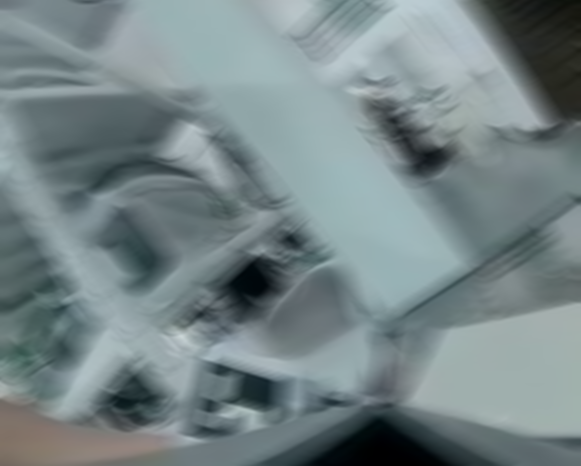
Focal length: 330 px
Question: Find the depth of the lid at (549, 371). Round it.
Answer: I'd estimate 21 cm.

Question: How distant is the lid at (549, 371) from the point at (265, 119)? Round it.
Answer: My estimate is 69 cm.

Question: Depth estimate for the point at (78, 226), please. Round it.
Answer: It's 42 cm away.

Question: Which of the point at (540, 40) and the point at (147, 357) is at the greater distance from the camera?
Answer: It's the point at (540, 40).

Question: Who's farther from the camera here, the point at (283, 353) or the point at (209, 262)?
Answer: The point at (283, 353) is deeper.

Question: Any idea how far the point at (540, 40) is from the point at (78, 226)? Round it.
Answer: roughly 362 cm

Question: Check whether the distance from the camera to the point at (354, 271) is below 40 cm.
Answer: No.

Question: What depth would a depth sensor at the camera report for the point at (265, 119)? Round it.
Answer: It's about 73 cm away.

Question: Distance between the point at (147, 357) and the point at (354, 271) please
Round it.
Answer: roughly 49 cm

